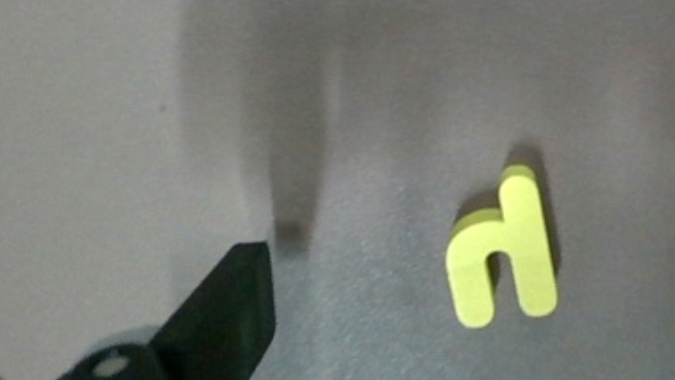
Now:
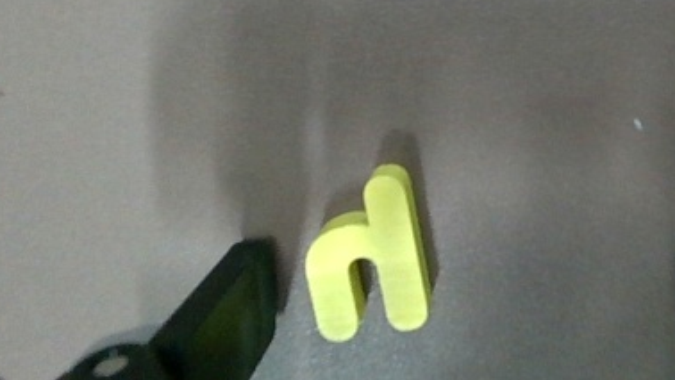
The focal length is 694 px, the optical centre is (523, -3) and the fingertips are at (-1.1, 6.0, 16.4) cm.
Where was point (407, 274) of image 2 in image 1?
[536, 266]
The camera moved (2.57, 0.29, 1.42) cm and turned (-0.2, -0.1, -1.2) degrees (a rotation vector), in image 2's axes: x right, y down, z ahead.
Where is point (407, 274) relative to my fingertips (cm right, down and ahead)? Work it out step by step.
In image 1: (536, 266)
Lens distortion: small
With the camera's turn undone = (536, 266) rotated by (0.2, 0.1, 1.2) degrees = (532, 263)
Disparity in x = 532 - 407 = 125 px
Pixels from centre = 532 - 523 = 9 px
Depth = (focal length × move right - pixels from centre × move ahead) / disparity = (694 × 2.57 - 9 × 1.42) / 125 = (1783.58 - 12.78) / 125 = 1770.8 / 125 = 14.2 cm
Right of the camera = (x - centre x) × depth / focal length = (407 - 523) × 14.2 / 694 = -2.4 cm
Down from the camera = (y - centre y) × depth / focal length = (274 - (-3)) × 14.2 / 694 = 5.7 cm
From the fingertips = (right, down, depth) - fingertips = (-2.4, 5.7, 14.2) - (-1.1, 6.0, 16.4) = (-1.3, -0.3, -2.2) cm
Would closing now pinch that exact spot? yes
